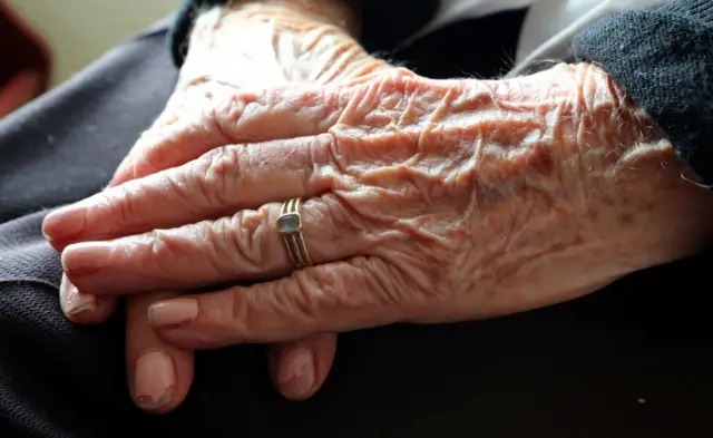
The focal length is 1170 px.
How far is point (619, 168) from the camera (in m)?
0.325
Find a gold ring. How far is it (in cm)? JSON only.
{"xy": [293, 233], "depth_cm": 32.3}
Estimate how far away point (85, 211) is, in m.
0.332
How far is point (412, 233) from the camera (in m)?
0.325
